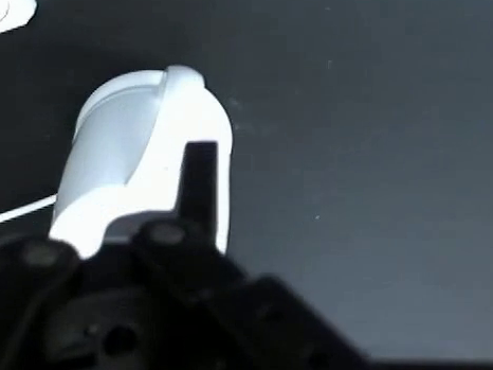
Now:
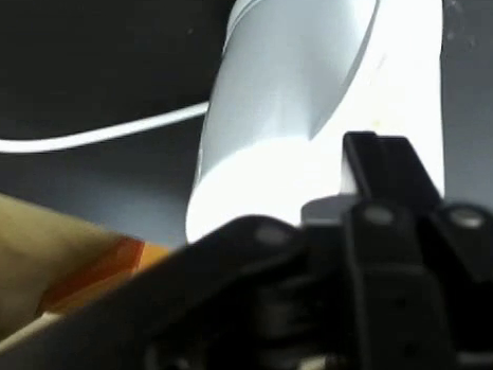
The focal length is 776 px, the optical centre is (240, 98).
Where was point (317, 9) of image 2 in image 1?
[136, 111]
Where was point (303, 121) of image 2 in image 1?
[119, 178]
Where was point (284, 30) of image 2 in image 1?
[109, 125]
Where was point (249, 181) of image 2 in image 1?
[85, 222]
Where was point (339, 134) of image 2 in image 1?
[141, 182]
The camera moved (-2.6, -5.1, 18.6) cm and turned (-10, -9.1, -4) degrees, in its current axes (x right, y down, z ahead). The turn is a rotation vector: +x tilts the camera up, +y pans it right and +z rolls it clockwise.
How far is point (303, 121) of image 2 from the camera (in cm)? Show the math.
Same point in image 1: (119, 178)
Lens distortion: small
Without the rotation = (119, 178) rotated by (10, 9.1, 4) degrees = (243, 38)
Parallax in y = 38 - 121 = -83 px
Pixels from centre = 38 - 98 = -60 px
Depth = (focal length * move down - pixels from centre * move ahead) / parallax = (776 * (-5.1) - (-60) * 18.6) / (-83) = (-3957.6 - (-1116)) / (-83) = -2841.6 / (-83) = 34.2 cm
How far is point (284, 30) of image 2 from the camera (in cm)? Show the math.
Same point in image 1: (109, 125)
Lens distortion: small
Without the rotation = (109, 125) rotated by (10, 9.1, 4) degrees = (236, -16)
Parallax in x = 236 - 284 = -48 px
Pixels from centre = 236 - 240 = -4 px
Depth = (focal length * move right - pixels from centre * move ahead) / parallax = (776 * (-2.6) - (-4) * 18.6) / (-48) = (-2017.6 - (-74.4)) / (-48) = -1943.2 / (-48) = 40.5 cm
